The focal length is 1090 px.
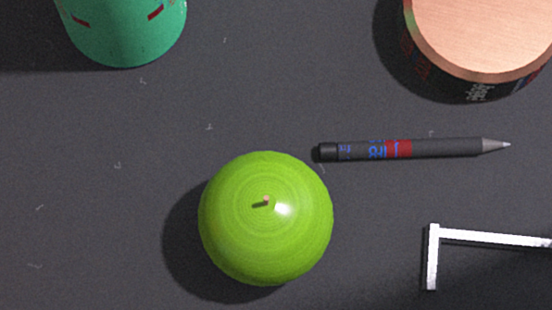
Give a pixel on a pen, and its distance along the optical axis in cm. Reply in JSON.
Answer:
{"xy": [407, 148], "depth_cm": 56.4}

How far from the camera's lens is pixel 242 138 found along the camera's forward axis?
574 mm

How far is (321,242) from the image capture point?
0.52 meters

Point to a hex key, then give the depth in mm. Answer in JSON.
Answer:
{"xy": [493, 241], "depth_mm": 554}

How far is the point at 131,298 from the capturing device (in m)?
0.55

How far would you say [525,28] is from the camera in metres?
0.56

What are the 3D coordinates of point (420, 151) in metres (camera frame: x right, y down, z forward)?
(0.075, -0.002, 0.565)

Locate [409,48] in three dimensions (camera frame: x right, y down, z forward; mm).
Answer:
(70, -56, 570)

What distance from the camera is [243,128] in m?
0.58

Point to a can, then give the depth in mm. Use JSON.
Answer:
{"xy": [481, 16], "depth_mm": 558}

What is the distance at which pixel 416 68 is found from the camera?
22.74 inches

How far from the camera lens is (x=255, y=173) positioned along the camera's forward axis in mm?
509

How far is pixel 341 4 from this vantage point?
1.958 ft
